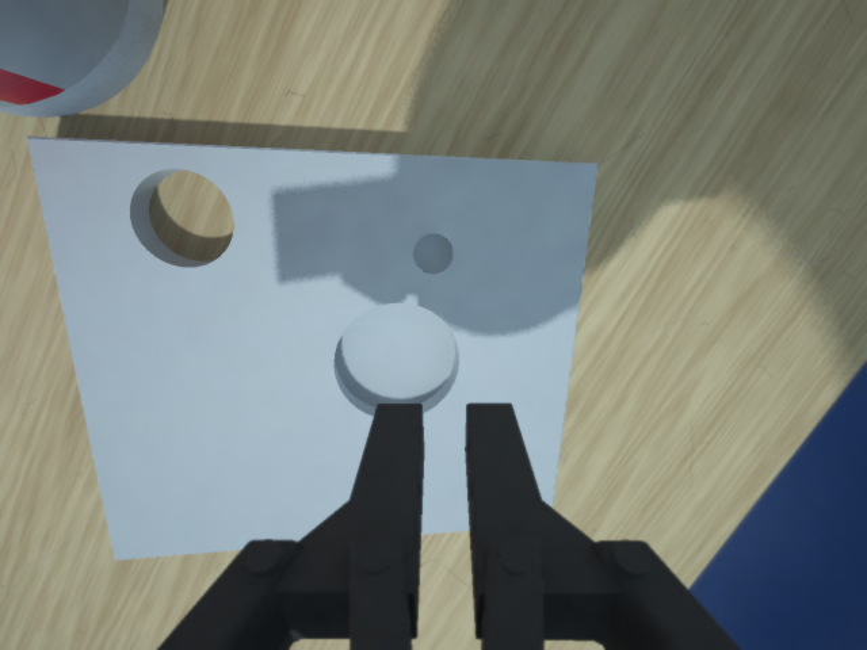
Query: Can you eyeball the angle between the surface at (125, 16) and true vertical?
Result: 1°
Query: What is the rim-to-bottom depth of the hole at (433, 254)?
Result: 0.4 cm
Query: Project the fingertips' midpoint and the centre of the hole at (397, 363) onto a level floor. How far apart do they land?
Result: 0.7 cm
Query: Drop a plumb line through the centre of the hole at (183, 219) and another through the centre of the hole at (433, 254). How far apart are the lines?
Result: 6.1 cm
